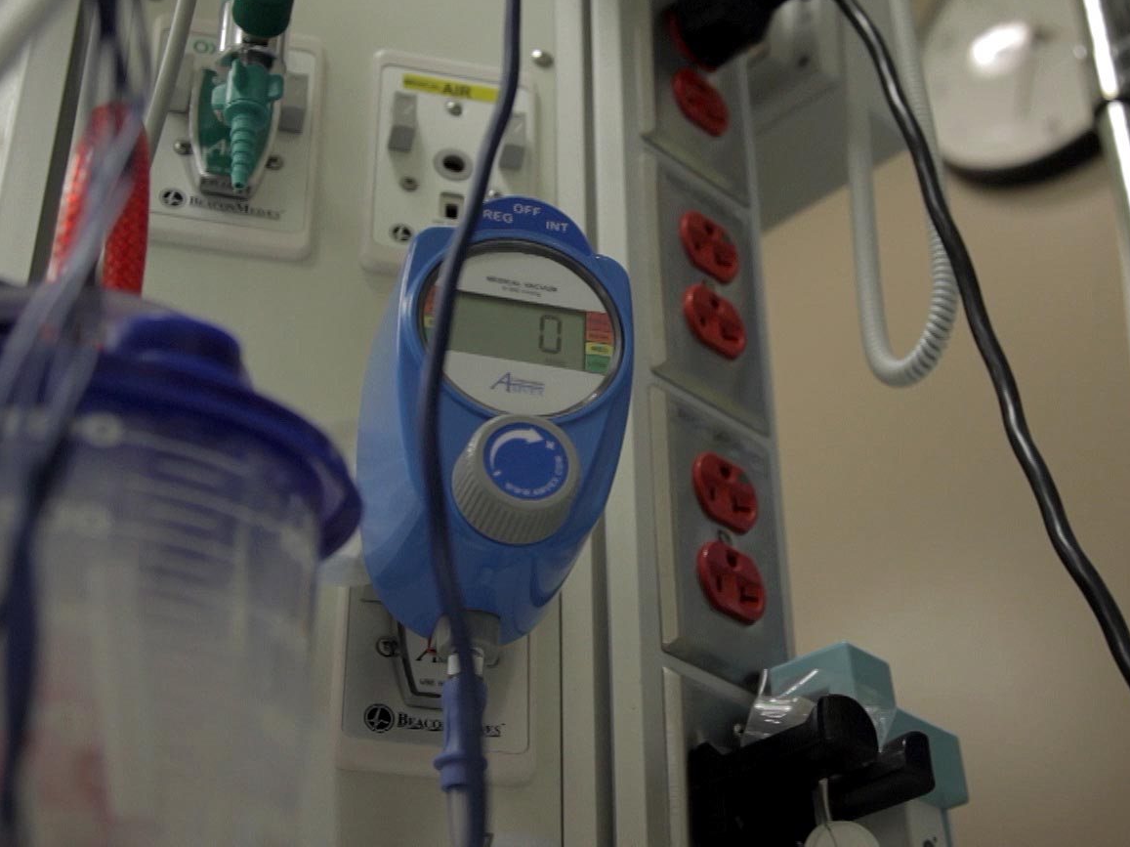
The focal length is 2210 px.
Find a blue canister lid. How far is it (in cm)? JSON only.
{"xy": [122, 376], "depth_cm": 52.1}
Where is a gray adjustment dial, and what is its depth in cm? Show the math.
Pixel: (516, 480)
Edge pixels: (487, 537), (544, 419)
Span in pixels = √((544 − 487)² + (537 − 419)²) = 131 px
Real span ≈ 4.1 cm
Depth = focal length × real span / span in pixels = 2210 × 4.1 / 131 = 69.2 cm
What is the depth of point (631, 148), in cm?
95.3
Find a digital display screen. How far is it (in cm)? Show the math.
Pixel: (518, 331)
Edge pixels: (453, 319), (583, 343)
Span in pixels = √((583 − 453)² + (343 − 319)²) = 132 px
Real span ≈ 4.5 cm
Depth = focal length × real span / span in pixels = 2210 × 4.5 / 132 = 75.3 cm
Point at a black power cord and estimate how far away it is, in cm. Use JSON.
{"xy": [1022, 431], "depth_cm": 80.2}
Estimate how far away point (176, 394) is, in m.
0.525
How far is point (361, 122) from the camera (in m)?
0.936
